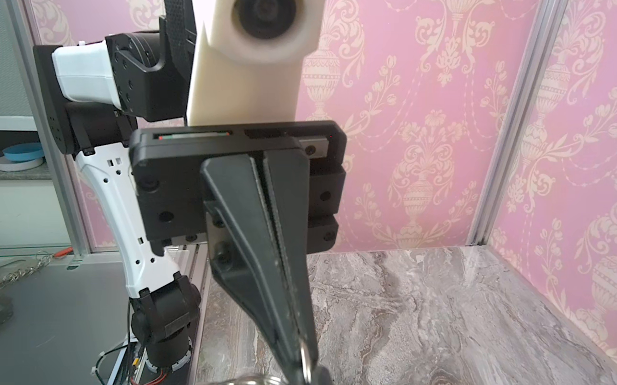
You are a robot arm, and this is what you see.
[INFO] direct distance pixel (289, 45)–pixel (211, 87) (millimetres): 46
[INFO] farther item, pixel (289, 45) vs pixel (292, 107): pixel (292, 107)
[INFO] pixel (211, 87)-to-pixel (393, 160) depth gap (millimetres): 657
